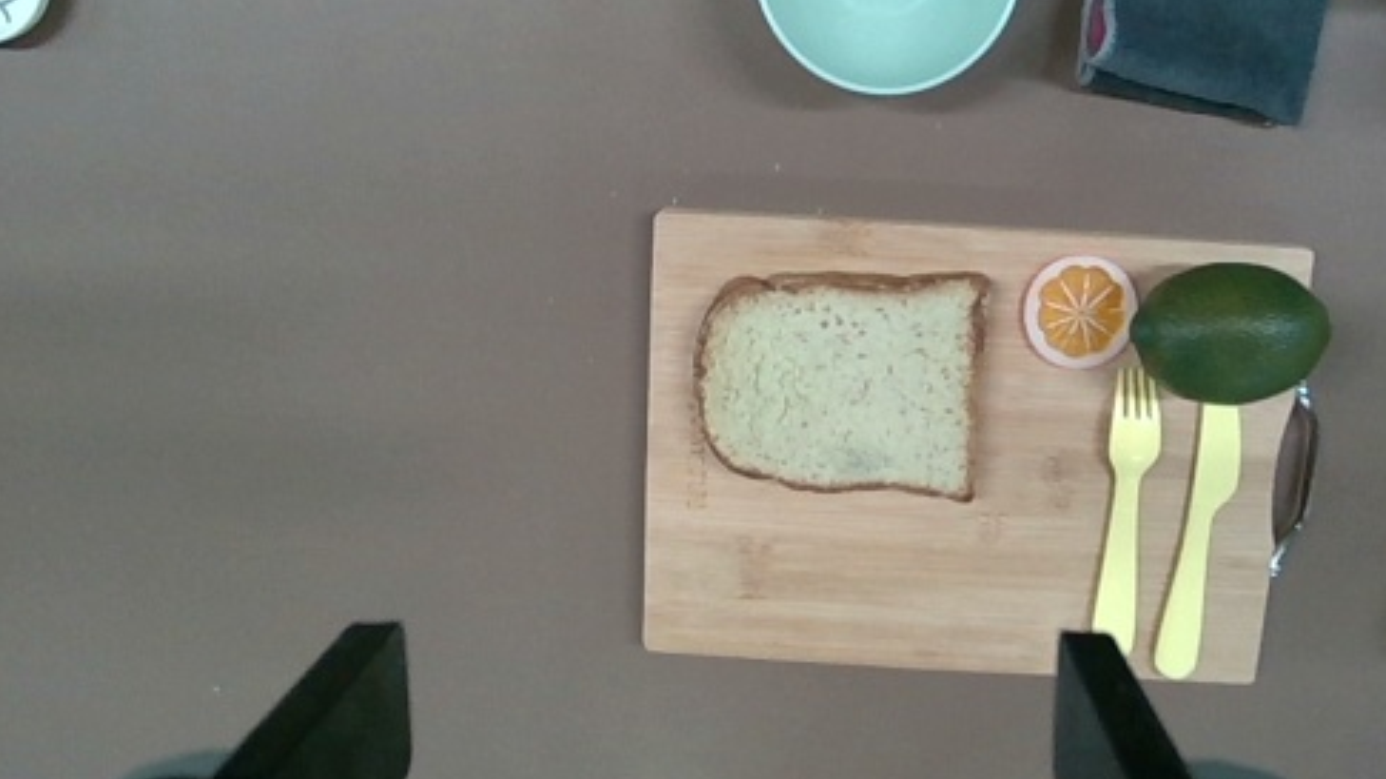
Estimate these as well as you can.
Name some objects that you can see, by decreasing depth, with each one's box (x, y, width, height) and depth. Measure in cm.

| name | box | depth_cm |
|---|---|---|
| wooden cutting board | [645, 208, 670, 474] | 58.3 |
| yellow knife | [1152, 405, 89, 274] | 56.5 |
| bread slice | [696, 271, 294, 231] | 56.2 |
| yellow fork | [1092, 368, 69, 288] | 55.7 |
| orange slice | [1024, 254, 111, 114] | 55.0 |
| green avocado | [1129, 263, 203, 142] | 49.9 |

